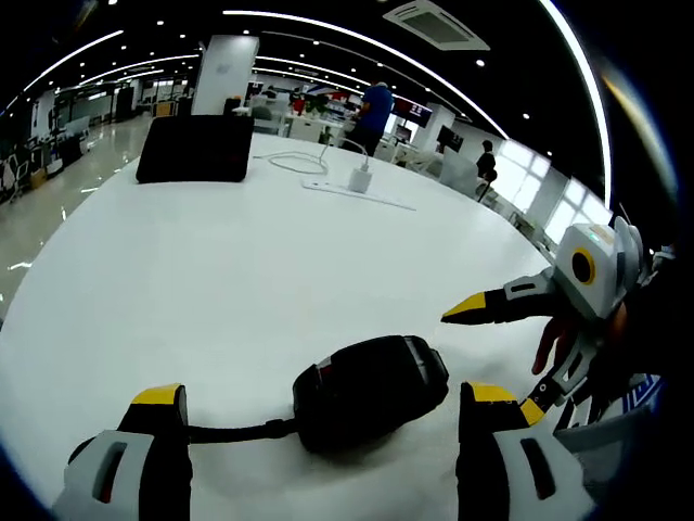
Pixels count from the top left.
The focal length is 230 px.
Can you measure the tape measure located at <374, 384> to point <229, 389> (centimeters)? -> The distance is about 10.7 cm.
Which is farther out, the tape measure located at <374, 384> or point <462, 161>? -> That's point <462, 161>.
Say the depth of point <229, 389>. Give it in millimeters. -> About 136 mm.
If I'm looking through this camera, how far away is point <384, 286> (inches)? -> I'd estimate 10.7 in.
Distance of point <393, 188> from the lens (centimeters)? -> About 64.6 cm from the camera.
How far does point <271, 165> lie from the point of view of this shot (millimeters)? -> 494 mm.
